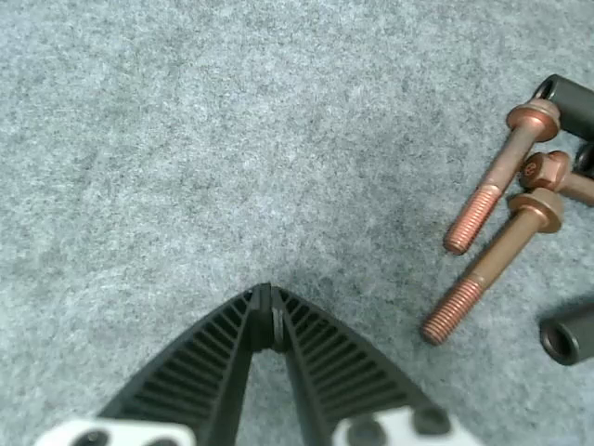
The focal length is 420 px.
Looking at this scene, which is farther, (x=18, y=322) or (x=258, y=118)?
(x=258, y=118)

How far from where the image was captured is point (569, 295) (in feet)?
0.56

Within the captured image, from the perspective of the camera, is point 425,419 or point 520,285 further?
point 520,285

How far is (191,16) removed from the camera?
0.18 metres

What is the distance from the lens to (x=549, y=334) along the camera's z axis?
6.28 inches

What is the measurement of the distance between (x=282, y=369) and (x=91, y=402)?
0.06 metres

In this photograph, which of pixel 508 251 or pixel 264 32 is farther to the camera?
pixel 264 32

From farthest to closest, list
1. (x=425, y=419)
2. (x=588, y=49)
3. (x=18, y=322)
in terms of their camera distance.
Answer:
(x=588, y=49) > (x=18, y=322) > (x=425, y=419)

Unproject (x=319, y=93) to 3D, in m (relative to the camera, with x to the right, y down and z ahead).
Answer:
(0.010, -0.056, 0.180)

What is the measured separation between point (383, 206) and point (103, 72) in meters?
0.13

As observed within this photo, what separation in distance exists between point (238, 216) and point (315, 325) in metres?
0.07

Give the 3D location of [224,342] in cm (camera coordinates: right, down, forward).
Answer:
(-1.8, 3.0, 10.7)

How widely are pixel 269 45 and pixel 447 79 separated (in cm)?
8.1

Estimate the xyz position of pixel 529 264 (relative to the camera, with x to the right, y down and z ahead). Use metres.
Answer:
(0.095, 0.017, 0.171)

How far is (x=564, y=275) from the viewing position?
0.17 meters

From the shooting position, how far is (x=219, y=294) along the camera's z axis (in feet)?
0.50

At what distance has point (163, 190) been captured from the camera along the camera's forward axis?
0.529ft

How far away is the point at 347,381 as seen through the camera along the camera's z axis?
89 mm

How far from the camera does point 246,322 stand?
0.11 m

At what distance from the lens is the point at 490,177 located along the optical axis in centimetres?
17.1

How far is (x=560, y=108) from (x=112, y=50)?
0.19 m

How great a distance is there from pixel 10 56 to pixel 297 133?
0.393 ft

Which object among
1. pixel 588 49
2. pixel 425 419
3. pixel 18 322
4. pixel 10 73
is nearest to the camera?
pixel 425 419
